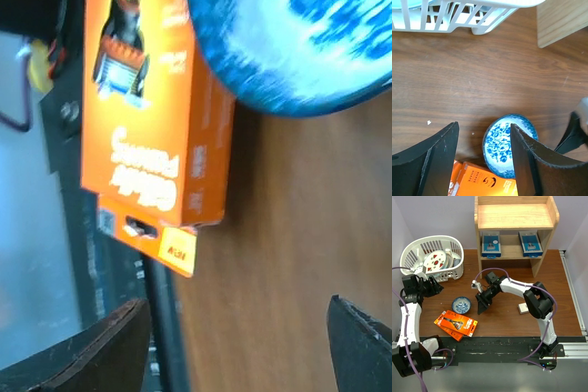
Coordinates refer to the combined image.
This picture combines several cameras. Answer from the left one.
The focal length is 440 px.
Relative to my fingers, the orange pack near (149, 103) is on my left.
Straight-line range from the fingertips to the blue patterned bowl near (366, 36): 0.105 metres.
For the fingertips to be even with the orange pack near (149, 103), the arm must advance 0.097 metres.
